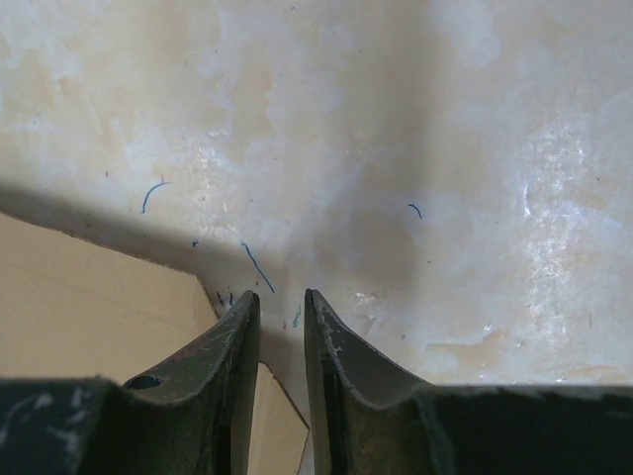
How far from the camera would you say pixel 467,368 is? In cm, please. Answer in JSON. -> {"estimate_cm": 16.2}
What distance separates pixel 420,56 from the camera? In cm, please. Answer in JSON. -> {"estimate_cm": 13.3}
What's the camera depth reading for pixel 348,211? In cm, please. Answer in JSON. -> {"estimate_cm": 15.5}
Range to pixel 449,327? In cm, please. Answer in JSON. -> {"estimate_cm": 15.9}
So how far away from us is pixel 582,319 in this picture? In cm, please. Answer in JSON. -> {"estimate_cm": 14.5}
